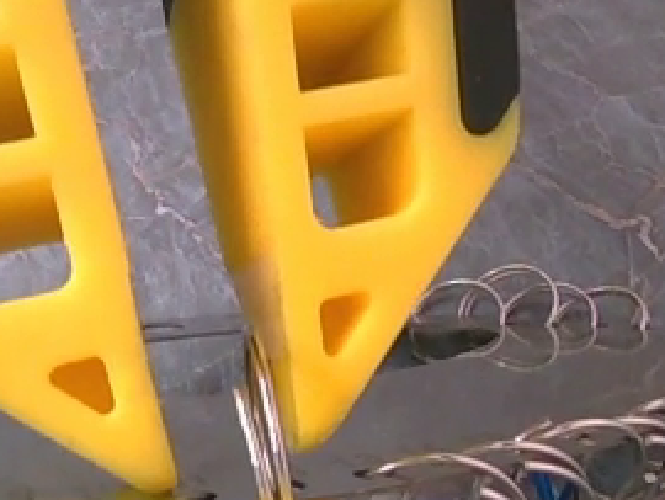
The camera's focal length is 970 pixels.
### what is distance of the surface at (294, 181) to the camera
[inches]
Roughly 3.5 inches.

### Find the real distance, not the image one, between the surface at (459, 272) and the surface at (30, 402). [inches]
Roughly 6.3 inches.

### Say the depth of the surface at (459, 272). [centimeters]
Roughly 23.5 centimeters.

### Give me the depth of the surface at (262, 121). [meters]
Roughly 0.086 meters.

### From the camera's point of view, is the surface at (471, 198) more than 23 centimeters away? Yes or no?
No.

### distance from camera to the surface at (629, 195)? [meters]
Roughly 0.245 meters.

